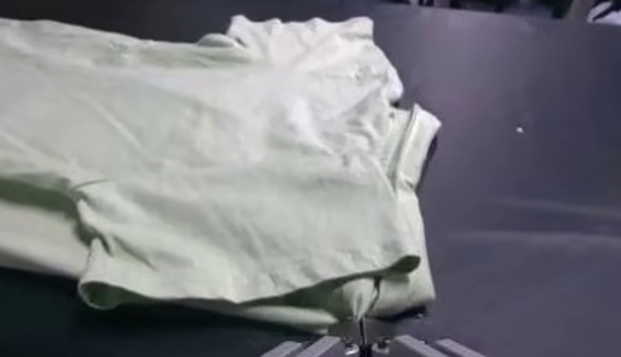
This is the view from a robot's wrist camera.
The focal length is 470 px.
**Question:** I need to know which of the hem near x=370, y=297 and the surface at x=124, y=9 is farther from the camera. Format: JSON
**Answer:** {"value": "surface at x=124, y=9"}

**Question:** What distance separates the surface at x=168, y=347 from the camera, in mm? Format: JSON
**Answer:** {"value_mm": 232}

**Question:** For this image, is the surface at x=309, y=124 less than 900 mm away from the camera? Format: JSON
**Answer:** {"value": true}

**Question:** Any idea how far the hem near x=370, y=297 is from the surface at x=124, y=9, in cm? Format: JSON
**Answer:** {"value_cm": 53.7}

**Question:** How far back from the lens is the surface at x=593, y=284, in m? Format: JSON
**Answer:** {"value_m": 0.260}

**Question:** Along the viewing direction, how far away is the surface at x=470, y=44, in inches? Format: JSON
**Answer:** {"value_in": 21.7}

